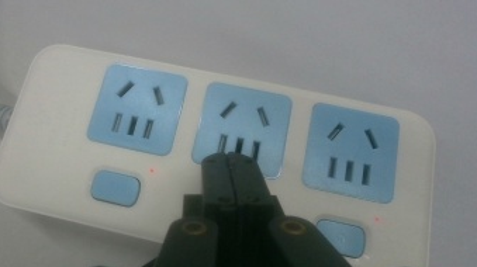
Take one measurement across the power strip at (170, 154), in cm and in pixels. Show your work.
True span ≈ 16.3 cm
Edges: (11, 124), (431, 203)
Span in pixels = √((431 - 11)² + (203 - 124)²) = 427 px
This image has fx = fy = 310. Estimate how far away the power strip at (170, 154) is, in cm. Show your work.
Depth = focal length · true span / span in pixels = 310 · 16.3 / 427 = 11.8 cm
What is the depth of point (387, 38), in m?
0.16
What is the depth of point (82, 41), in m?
0.16
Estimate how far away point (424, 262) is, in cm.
10.8
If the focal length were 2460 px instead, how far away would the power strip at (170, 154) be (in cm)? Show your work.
Depth = focal length · true span / span in pixels = 2460 · 16.3 / 427 = 93.9 cm
